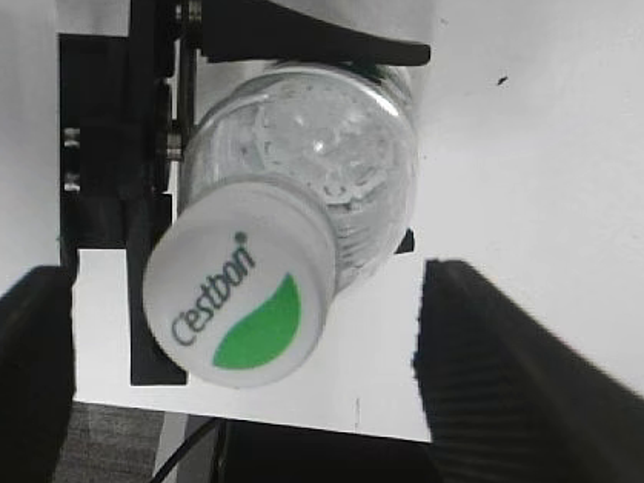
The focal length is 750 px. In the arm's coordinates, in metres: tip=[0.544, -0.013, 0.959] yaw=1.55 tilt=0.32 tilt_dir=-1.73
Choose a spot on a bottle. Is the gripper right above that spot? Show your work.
Bottle: pixel (332, 166)
Spot straight below the gripper: (248, 319)
Gap right in the image ≈ 0.001 m
Gap up in the image ≈ 0.002 m
Image right, in the arm's axes = (cos(yaw), sin(yaw)) = (cos(1.55), sin(1.55)) = (0.021, 1.000)
Image up, in the arm's axes = (-sin(yaw), cos(yaw)) = (-1.000, 0.021)
Move = gap right × image right + gap up × image up = 0.001 × (0.021, 1.000) + 0.002 × (-1.000, 0.021) = (-0.002, 0.001) m
Target = tip + move = (0.544, -0.013) + (-0.002, 0.001) = (0.542, -0.012) m
Length of the move = √((-0.002)² + 0.001²) = 0.002 m
Lined up (within 0.02 m)? 0.002 < 0.02, so yes
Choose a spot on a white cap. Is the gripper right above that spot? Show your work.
White cap: pixel (243, 269)
Spot straight below the gripper: (248, 319)
Gap right in the image ≈ -0.001 m
Gap up in the image ≈ 0.009 m
Image right, in the arm's axes = (cos(yaw), sin(yaw)) = (cos(1.55), sin(1.55)) = (0.021, 1.000)
Image up, in the arm's axes = (-sin(yaw), cos(yaw)) = (-1.000, 0.021)
Move = gap right × image right + gap up × image up = -0.001 × (0.021, 1.000) + 0.009 × (-1.000, 0.021) = (-0.009, -0.001) m
Target = tip + move = (0.544, -0.013) + (-0.009, -0.001) = (0.535, -0.014) m
Length of the move = √((-0.009)² + (-0.001)²) = 0.009 m
Lined up (within 0.02 m)? 0.009 < 0.02, so yes
